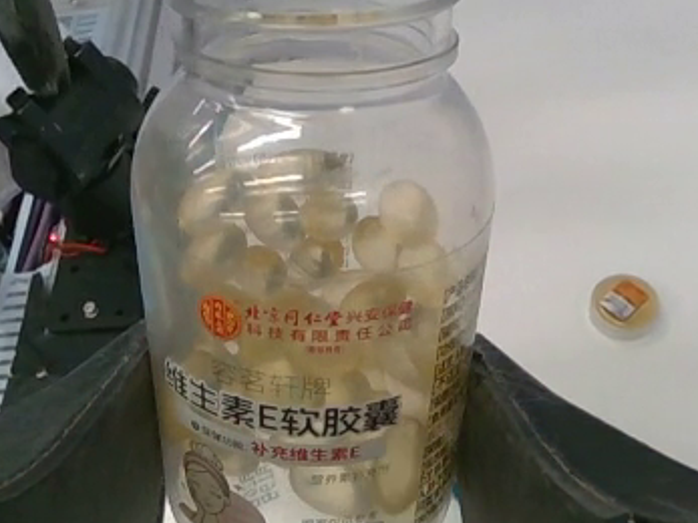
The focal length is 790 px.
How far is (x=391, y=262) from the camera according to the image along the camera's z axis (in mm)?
94

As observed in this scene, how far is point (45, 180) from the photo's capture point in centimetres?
48.7

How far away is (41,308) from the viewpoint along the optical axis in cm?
54.8

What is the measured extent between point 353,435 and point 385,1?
0.05m

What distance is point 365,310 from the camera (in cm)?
9.4

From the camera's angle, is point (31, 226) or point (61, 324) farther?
point (31, 226)

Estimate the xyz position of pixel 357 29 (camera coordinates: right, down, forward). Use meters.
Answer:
(0.001, -0.025, 0.084)

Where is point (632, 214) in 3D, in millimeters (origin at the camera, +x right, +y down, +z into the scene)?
(187, -31, 524)

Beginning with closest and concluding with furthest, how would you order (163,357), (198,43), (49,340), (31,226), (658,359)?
(198,43)
(163,357)
(658,359)
(49,340)
(31,226)

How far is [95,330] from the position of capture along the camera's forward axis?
52.9 centimetres

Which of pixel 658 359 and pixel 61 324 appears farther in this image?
pixel 61 324

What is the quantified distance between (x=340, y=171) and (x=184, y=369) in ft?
0.12

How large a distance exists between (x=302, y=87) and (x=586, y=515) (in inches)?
2.05

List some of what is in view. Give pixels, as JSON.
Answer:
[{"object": "clear plastic bottle", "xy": [312, 435]}]

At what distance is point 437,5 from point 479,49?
1.872 ft

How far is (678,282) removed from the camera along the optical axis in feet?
1.62

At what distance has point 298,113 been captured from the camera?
0.291 feet

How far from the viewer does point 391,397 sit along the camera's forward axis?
0.10 metres
